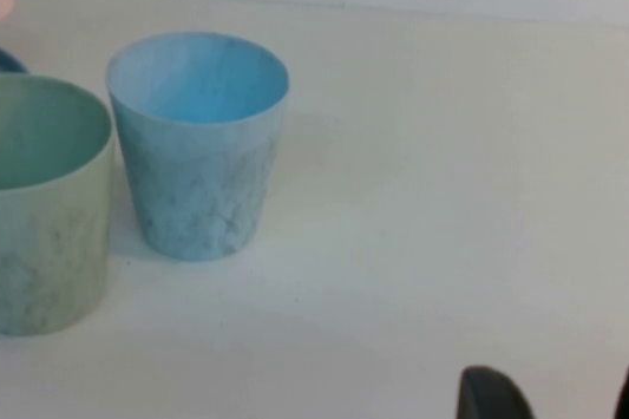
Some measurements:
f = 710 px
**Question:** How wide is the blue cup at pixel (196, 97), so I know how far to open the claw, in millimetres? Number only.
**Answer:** 69

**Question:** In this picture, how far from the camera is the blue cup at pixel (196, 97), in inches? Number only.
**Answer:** 13.7

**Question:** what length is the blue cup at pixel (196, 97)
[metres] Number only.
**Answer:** 0.106

